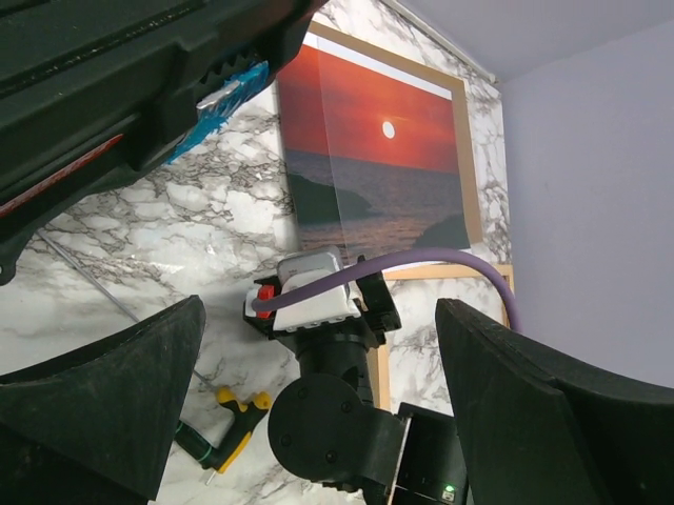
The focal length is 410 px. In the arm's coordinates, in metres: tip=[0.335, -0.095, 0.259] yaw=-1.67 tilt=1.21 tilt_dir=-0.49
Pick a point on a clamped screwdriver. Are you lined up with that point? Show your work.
Clamped screwdriver: at (216, 458)
Spot straight below the gripper: (108, 318)
Gap right in the image ≈ 0.094 m
Gap up in the image ≈ -0.119 m
Image right, in the arm's axes = (cos(yaw), sin(yaw)) = (cos(-1.67), sin(-1.67)) = (-0.099, -0.995)
Image up, in the arm's axes = (-sin(yaw), cos(yaw)) = (0.995, -0.099)
Move = gap right × image right + gap up × image up = 0.094 × (-0.099, -0.995) + (-0.119) × (0.995, -0.099) = (-0.128, -0.082) m
Target = tip + move = (0.335, -0.095) + (-0.128, -0.082) = (0.207, -0.177) m
Distance to move = √((-0.128)² + (-0.082)²) = 0.152 m
Lined up (within 0.02 m)? 0.152 ≥ 0.02, so no
